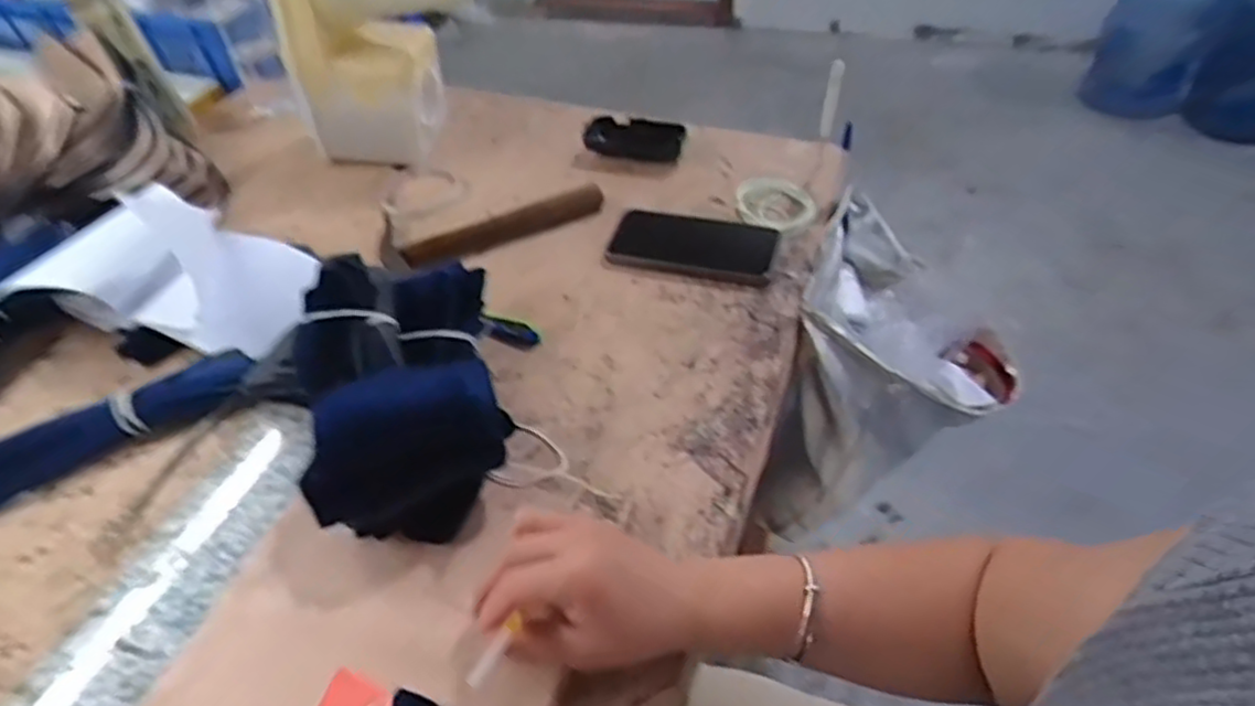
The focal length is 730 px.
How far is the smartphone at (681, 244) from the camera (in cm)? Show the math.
Opposite edges: (613, 234), (773, 259)
Actual span across the line of sight ~ 15.4 cm
Apparent span = sqrt((773 - 613)**2 + (259 - 234)**2) = 162 px
Depth = focal length * actual span / apparent span = 730 * 15.4 / 162 = 69.4 cm
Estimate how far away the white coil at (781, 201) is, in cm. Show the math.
Opposite edges: (735, 193), (816, 215)
Actual span across the line of sight ~ 8.4 cm
Apparent span = sqrt((816 - 735)**2 + (215 - 193)**2) = 84 px
Depth = focal length * actual span / apparent span = 730 * 8.4 / 84 = 73.0 cm
